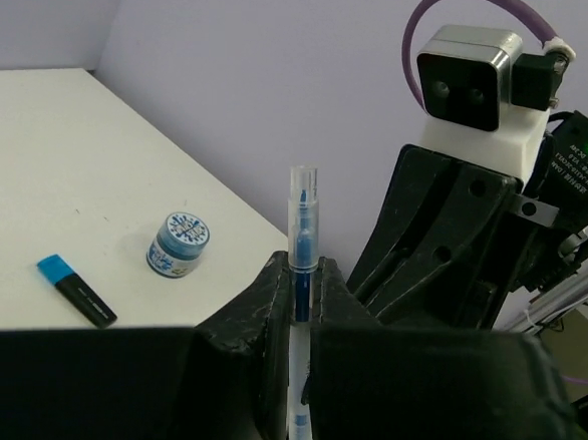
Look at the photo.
What's the distance between the gripper's fingertips and the blue-capped marker located at x=52, y=267? (in inches) Just the number.

16.5

